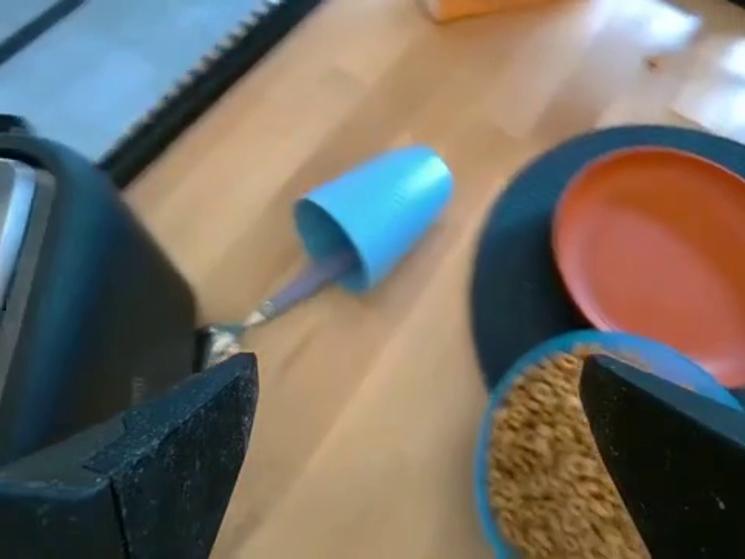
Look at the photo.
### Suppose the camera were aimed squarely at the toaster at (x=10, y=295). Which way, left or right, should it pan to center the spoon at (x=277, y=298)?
right

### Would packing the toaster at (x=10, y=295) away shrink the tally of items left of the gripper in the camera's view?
yes

